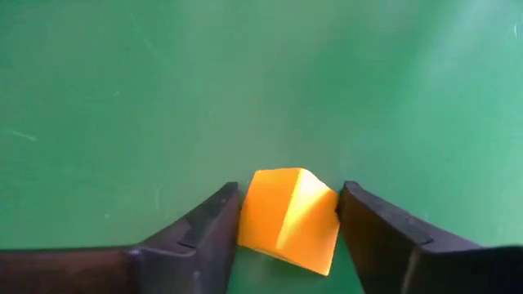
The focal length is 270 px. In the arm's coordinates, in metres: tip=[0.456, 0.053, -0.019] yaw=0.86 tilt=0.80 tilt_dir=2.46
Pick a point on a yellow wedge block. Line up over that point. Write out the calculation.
Yellow wedge block: at (290, 220)
Going straight down, the gripper lands at: (292, 193)
Gap right in the image ≈ -0.002 m
Gap up in the image ≈ -0.013 m
Image right, in the arm's axes = (cos(yaw), sin(yaw)) = (cos(0.86), sin(0.86)) = (0.652, 0.758)
Image up, in the arm's axes = (-sin(yaw), cos(yaw)) = (-0.758, 0.652)
Move = gap right × image right + gap up × image up = -0.002 × (0.652, 0.758) + (-0.013) × (-0.758, 0.652) = (0.009, -0.010) m
New position = tip + move = (0.456, 0.053) + (0.009, -0.010) = (0.465, 0.043) m
Length of the move = √(0.009² + (-0.010)²) = 0.013 m
Lined up already (within 0.02 m)? 0.013 < 0.02, so yes
